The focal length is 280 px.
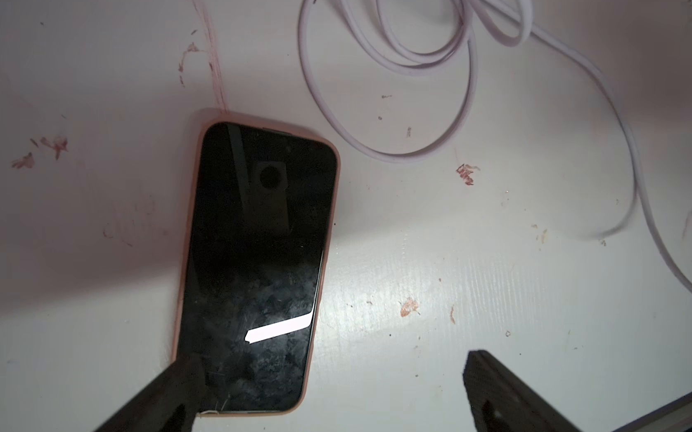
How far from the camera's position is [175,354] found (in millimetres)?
150

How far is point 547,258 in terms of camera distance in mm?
221

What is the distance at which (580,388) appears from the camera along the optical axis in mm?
246

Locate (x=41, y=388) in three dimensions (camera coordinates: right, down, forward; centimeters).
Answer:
(-15.5, 8.2, 13.7)

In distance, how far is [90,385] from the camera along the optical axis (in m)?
0.143

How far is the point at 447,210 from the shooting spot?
0.192 meters

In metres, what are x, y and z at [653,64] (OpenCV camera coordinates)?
(0.246, -0.114, 0.231)

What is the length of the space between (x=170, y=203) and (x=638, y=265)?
36.1cm

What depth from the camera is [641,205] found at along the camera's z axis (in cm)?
24.4

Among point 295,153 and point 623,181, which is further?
point 623,181

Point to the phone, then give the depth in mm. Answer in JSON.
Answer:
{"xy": [257, 262], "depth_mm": 152}

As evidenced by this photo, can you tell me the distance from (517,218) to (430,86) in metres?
0.110

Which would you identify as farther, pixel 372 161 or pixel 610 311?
pixel 610 311

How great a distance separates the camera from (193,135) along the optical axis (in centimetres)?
14.4

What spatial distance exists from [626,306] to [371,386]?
234 mm

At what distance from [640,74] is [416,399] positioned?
0.293 m

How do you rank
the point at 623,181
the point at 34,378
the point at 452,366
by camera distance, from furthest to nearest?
the point at 623,181, the point at 452,366, the point at 34,378

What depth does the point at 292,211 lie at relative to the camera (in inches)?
6.06
